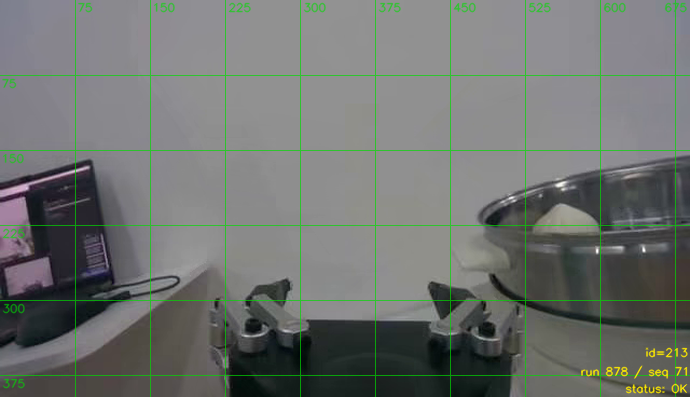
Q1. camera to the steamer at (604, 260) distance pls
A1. roughly 10.3 inches

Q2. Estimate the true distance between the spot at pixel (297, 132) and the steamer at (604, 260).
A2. roughly 21.6 inches

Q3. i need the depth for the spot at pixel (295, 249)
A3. roughly 28.2 inches

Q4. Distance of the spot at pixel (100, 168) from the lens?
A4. roughly 28.4 inches

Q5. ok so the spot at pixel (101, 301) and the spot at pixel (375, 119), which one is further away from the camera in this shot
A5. the spot at pixel (375, 119)

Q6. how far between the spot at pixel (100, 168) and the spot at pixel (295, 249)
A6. roughly 17.1 inches

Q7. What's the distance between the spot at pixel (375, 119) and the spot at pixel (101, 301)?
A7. roughly 21.5 inches

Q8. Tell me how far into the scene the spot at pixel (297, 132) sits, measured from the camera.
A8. roughly 27.3 inches

